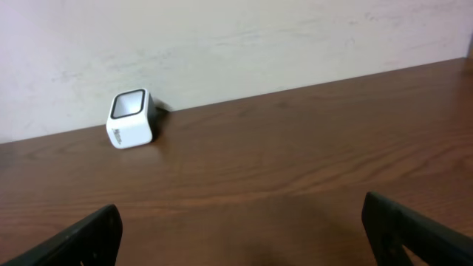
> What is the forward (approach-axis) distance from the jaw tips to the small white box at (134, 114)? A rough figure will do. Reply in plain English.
15 inches forward.
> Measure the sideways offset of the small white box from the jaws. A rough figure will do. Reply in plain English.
Probably 8 inches to the left.
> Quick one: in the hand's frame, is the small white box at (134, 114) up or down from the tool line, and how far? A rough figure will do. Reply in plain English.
The gripper should go 4 inches down.
